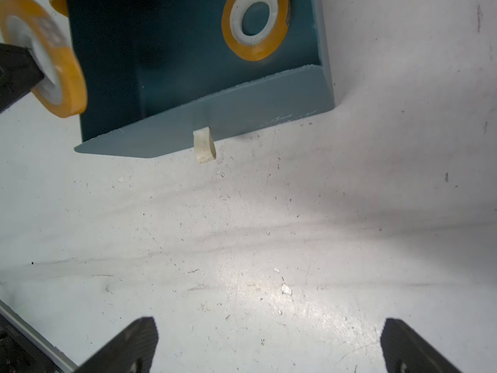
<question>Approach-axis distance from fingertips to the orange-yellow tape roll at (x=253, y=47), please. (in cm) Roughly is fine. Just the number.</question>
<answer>15</answer>
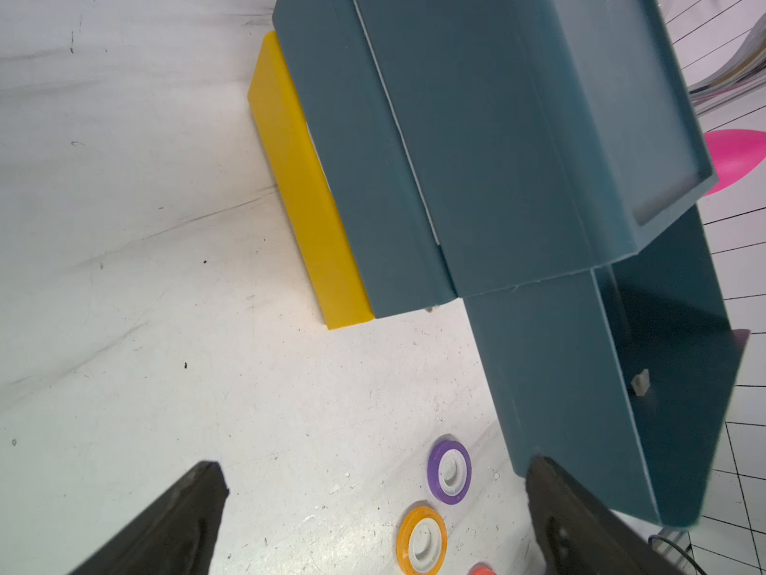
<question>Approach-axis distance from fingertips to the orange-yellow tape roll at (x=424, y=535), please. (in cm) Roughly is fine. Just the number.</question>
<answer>11</answer>
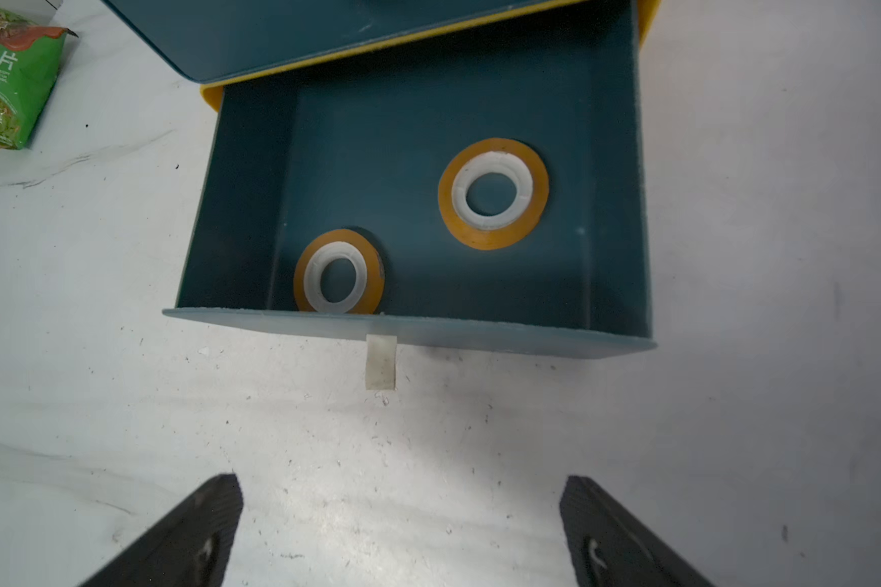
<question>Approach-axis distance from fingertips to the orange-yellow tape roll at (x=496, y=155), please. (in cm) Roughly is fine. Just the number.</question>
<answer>13</answer>
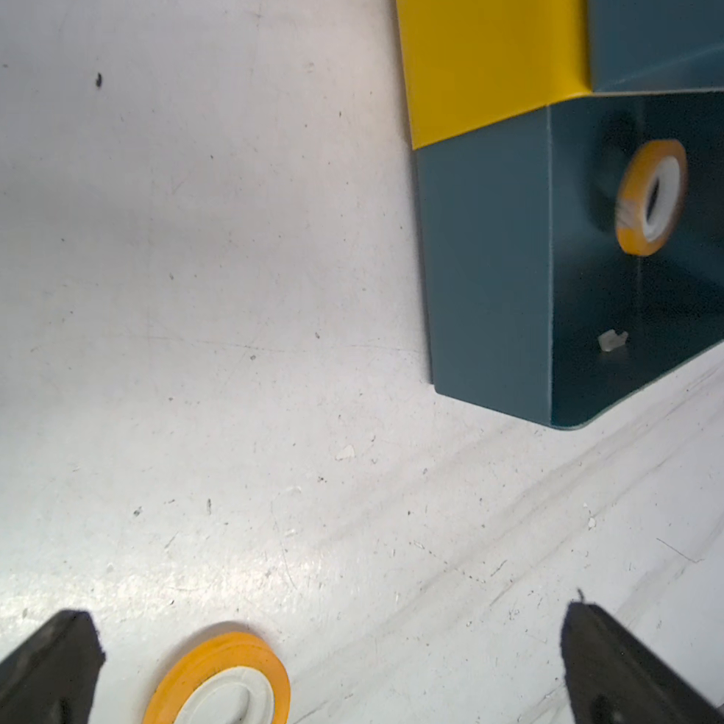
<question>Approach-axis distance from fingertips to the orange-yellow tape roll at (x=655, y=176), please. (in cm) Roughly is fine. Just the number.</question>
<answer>19</answer>
